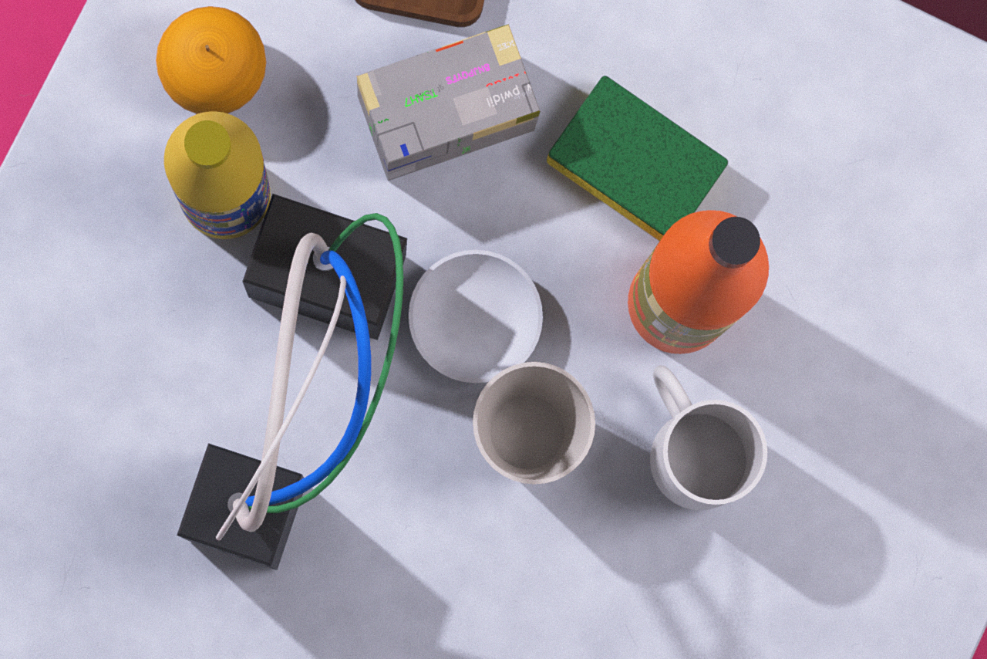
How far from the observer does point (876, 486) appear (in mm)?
1868

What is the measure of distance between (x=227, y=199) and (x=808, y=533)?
49.2 centimetres

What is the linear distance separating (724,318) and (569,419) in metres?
0.20

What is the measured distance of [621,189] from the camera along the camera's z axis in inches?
72.92

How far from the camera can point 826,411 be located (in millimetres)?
1873

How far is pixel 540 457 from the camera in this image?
1.86 meters

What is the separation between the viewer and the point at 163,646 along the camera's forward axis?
183.2 cm

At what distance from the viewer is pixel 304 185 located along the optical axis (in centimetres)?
187.5

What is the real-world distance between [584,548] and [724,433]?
0.433 feet

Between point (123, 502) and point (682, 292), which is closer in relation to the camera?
point (682, 292)

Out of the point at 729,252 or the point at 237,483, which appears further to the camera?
the point at 237,483

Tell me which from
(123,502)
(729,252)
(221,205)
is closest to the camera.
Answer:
(729,252)

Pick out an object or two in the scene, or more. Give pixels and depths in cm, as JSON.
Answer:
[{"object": "sponge", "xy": [635, 159], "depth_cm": 185.5}, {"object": "mug", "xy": [705, 448], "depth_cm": 186.2}]

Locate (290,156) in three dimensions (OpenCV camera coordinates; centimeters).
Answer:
(-14.9, -12.7, 187.7)

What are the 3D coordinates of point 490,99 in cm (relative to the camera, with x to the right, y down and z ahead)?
(-0.2, -16.3, 181.4)

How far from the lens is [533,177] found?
1.88 m

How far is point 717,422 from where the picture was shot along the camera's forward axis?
6.117 ft

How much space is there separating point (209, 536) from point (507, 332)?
0.28m
